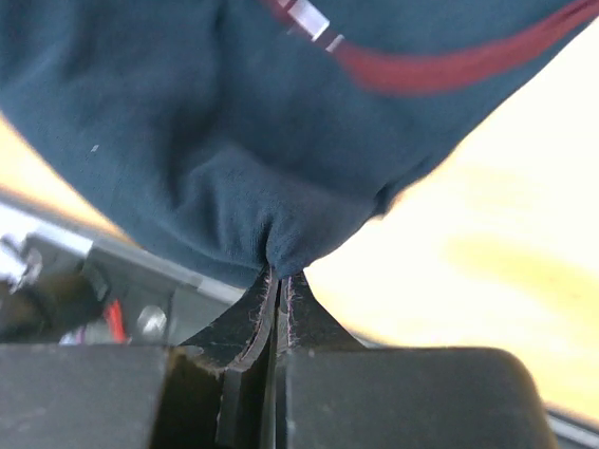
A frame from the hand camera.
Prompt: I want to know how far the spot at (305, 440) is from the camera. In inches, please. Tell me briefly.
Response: The spot at (305, 440) sits about 1.2 inches away.

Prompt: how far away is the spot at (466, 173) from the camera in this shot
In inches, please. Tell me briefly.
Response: 10.2 inches.

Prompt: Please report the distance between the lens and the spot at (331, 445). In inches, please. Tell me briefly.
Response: I'd estimate 1.2 inches.

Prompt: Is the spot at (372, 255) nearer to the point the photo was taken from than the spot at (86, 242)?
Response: Yes

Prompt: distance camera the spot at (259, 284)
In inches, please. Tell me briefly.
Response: About 4.7 inches from the camera.

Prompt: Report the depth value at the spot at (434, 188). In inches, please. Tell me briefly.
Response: About 10.6 inches from the camera.

